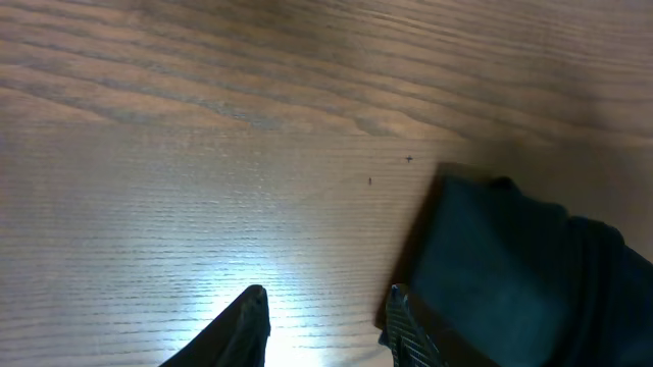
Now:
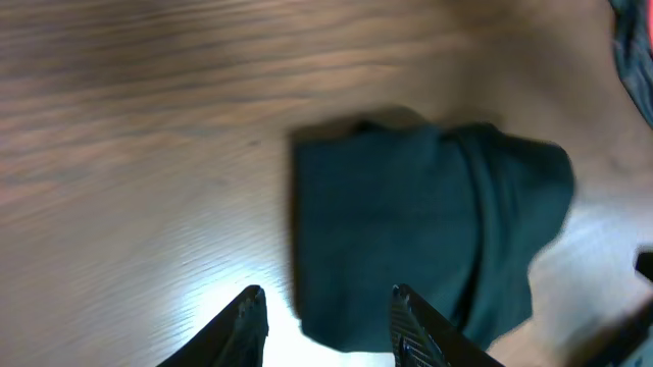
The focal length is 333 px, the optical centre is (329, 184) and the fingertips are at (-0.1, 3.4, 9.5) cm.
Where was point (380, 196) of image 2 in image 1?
[506, 252]
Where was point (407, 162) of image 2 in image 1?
[539, 232]
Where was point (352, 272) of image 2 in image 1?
[460, 311]
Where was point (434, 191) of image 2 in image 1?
[552, 266]
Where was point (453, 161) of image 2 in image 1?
[575, 246]
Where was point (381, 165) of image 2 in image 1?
[516, 226]
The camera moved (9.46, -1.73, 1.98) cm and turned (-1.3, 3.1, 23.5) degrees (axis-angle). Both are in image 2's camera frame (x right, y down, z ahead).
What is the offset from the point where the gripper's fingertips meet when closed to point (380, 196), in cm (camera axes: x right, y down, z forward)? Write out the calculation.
In image 1: (506, 252)
Lens distortion: small
Corrected for the turn = (506, 252) rotated by (1.3, -3.1, -23.5) degrees = (494, 172)
Parallax in x = 494 - 380 = 114 px
Pixels from centre = 494 - 329 = 165 px
Depth = (focal length * move right - pixels from centre * move ahead) / parallax = (333 * 9.46 - 165 * 1.98) / 114 = (3150.18 - 326.7) / 114 = 2823.48 / 114 = 24.8 cm
Right of the camera = (x - centre x) * depth / focal length = (380 - 329) * 24.8 / 333 = 3.8 cm
Down from the camera = (y - centre y) * depth / focal length = (196 - 184) * 24.8 / 333 = 0.9 cm
From the fingertips = (right, down, depth) - fingertips = (3.8, 0.9, 24.8) - (-0.1, 3.4, 9.5) = (3.9, -2.5, 15.3) cm
Would closing now pinch that exact spot? no
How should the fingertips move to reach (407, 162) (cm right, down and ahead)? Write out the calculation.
In image 1: (539, 232)
Lens distortion: small
Corrected for the turn = (539, 232) rotated by (1.3, -3.1, -23.5) degrees = (515, 142)
Parallax in x = 515 - 407 = 108 px
Pixels from centre = 515 - 329 = 186 px
Depth = (focal length * move right - pixels from centre * move ahead) / parallax = (333 * 9.46 - 186 * 1.98) / 108 = (3150.18 - 368.28) / 108 = 2781.9 / 108 = 25.8 cm
Right of the camera = (x - centre x) * depth / focal length = (407 - 329) * 25.8 / 333 = 6.0 cm
Down from the camera = (y - centre y) * depth / focal length = (162 - 184) * 25.8 / 333 = -1.7 cm
From the fingertips = (right, down, depth) - fingertips = (6.0, -1.7, 25.8) - (-0.1, 3.4, 9.5) = (6.1, -5.1, 16.3) cm
Would closing now pinch that exact spot? no
